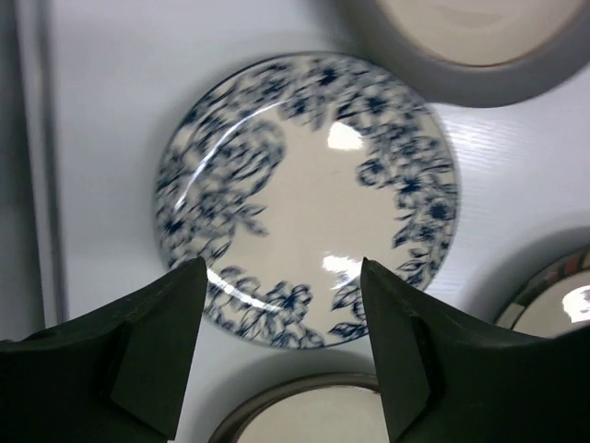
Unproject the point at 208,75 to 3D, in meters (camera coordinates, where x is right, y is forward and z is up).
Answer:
(-0.059, 0.235, 0.096)

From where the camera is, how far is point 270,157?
253mm

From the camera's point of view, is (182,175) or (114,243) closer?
(182,175)

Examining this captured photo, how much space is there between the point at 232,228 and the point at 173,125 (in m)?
0.081

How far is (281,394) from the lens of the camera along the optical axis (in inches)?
11.61

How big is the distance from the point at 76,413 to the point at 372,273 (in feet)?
0.298

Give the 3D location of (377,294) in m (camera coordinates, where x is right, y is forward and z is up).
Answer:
(0.025, 0.116, -0.024)

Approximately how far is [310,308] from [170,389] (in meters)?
0.194

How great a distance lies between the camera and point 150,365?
0.093 m

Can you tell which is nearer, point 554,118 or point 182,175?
point 182,175

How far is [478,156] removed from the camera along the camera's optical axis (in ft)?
0.915

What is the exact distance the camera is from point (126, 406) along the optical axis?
3.15 inches

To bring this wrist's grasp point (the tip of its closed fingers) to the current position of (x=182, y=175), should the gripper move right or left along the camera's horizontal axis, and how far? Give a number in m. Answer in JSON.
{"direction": "left", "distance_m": 0.071}

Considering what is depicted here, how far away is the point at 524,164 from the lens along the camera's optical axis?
286mm

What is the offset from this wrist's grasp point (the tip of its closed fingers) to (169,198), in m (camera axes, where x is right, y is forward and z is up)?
(-0.081, 0.095, 0.034)

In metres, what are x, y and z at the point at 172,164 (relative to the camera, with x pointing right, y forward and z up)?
(-0.083, 0.236, 0.037)

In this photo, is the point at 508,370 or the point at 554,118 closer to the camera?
the point at 508,370

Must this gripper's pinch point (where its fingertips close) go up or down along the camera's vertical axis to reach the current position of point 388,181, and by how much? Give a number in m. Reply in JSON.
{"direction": "up", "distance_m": 0.049}

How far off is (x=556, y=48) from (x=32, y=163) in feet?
1.188

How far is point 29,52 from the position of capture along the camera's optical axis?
22.3cm

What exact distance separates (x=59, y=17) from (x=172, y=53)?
0.069 meters

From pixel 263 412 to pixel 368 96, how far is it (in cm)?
26.7

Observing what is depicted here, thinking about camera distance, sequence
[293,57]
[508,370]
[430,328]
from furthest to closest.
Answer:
1. [293,57]
2. [430,328]
3. [508,370]

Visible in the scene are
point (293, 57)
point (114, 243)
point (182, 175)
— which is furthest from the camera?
point (114, 243)

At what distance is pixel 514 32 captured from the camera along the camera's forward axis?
24.2 cm

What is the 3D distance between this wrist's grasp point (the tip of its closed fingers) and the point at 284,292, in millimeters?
143

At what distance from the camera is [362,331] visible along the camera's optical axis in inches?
11.46
